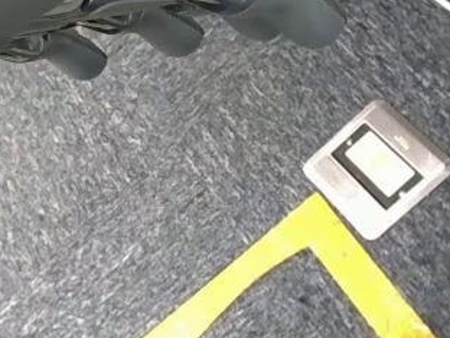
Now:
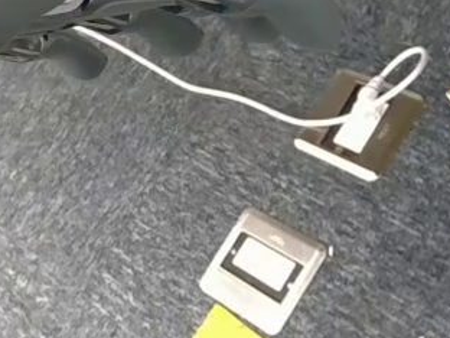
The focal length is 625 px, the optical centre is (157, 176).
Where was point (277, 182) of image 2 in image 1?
[419, 79]
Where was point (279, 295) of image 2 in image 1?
[387, 201]
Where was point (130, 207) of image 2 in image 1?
[247, 67]
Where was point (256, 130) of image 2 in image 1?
[410, 14]
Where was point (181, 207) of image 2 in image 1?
[302, 80]
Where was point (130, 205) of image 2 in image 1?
[248, 65]
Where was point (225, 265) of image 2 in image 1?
[337, 154]
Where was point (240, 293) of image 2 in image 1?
[344, 188]
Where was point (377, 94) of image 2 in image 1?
out of view
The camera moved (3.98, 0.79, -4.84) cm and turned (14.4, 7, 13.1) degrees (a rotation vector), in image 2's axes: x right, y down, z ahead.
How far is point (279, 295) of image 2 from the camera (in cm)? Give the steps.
Match in image 1: (387, 201)
Lens distortion: small
Corrected for the turn = (387, 201) rotated by (-14.4, -7, -13.1) degrees = (327, 313)
Parallax in x = 327 − 279 = 48 px
Pixels from centre = 327 − 157 = 170 px
Depth = (focal length × move right − pixels from centre × move ahead) ÷ parallax = (625 × 3.98 − 170 × (-4.84)) ÷ 48 = (2487.5 − (-822.8)) ÷ 48 = 3310.3 ÷ 48 = 69.0 cm
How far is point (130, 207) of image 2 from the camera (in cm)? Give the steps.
Match in image 1: (247, 67)
Lens distortion: small
Corrected for the turn = (247, 67) rotated by (-14.4, -7, -13.1) degrees = (161, 216)
Parallax in x = 161 − 130 = 31 px
Pixels from centre = 161 − 157 = 4 px
Depth = (focal length × move right − pixels from centre × move ahead) ÷ parallax = (625 × 3.98 − 4 × (-4.84)) ÷ 31 = (2487.5 − (-19.36)) ÷ 31 = 2506.86 ÷ 31 = 80.9 cm
